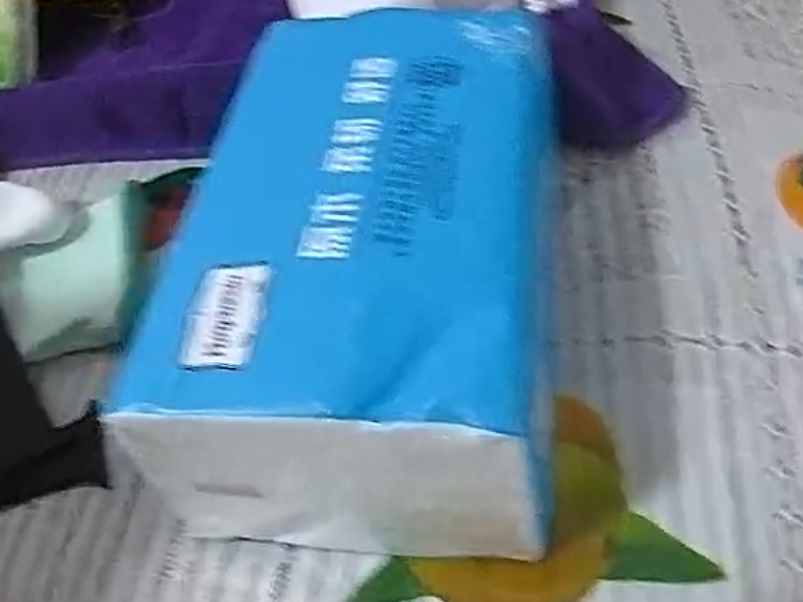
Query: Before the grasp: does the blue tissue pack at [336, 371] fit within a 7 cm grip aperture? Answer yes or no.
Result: no
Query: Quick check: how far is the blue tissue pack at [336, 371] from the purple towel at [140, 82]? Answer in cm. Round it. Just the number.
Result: 18
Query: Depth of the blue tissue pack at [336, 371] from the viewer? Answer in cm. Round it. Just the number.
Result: 16
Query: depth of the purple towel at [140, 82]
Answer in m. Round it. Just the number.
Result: 0.29
